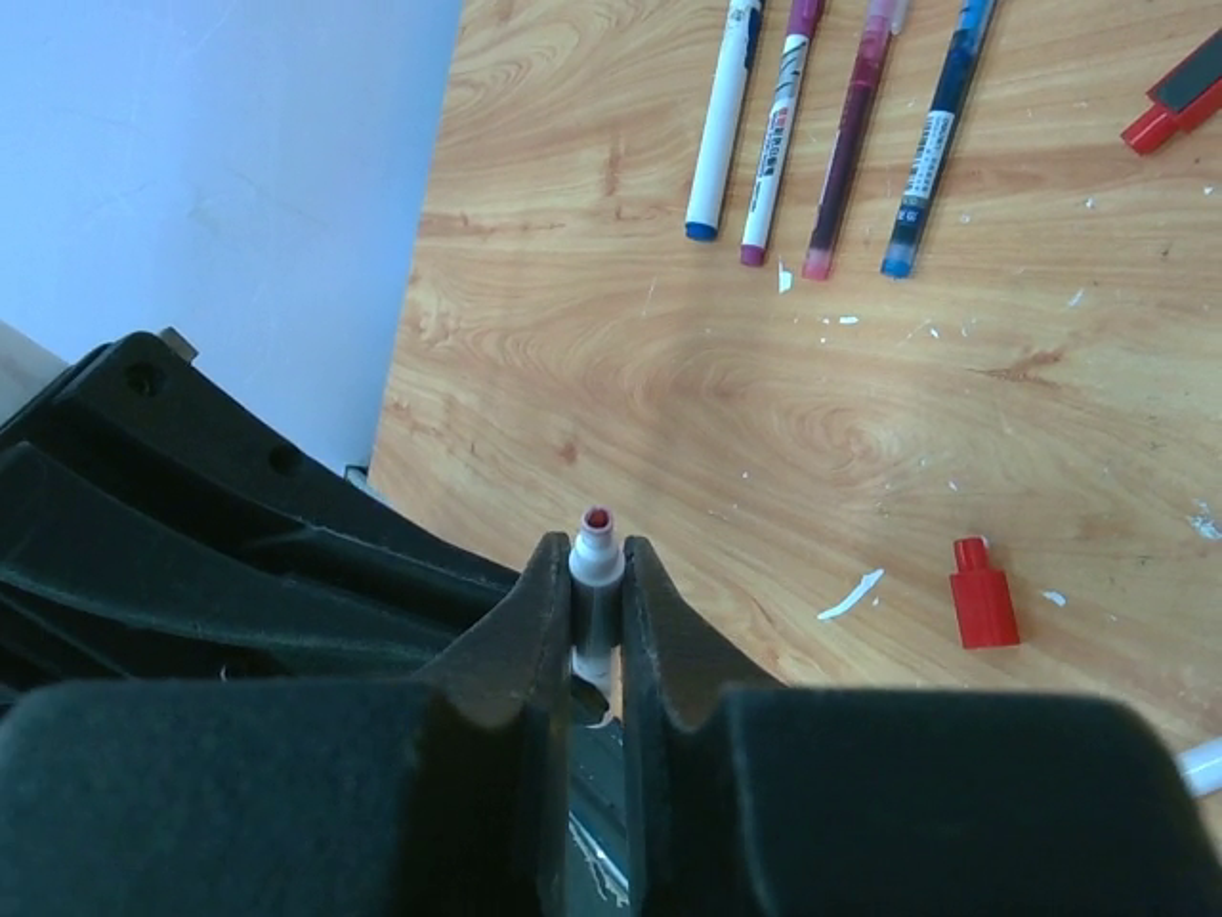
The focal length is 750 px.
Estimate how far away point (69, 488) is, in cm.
13.6
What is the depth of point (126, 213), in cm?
62.8
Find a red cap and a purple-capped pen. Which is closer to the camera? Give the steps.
Red cap: pixel (978, 587), depth ≈ 22.6 cm
Purple-capped pen: pixel (753, 253), depth ≈ 32.8 cm
Depths: 22.6 < 32.8
Closer: red cap
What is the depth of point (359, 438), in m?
0.784
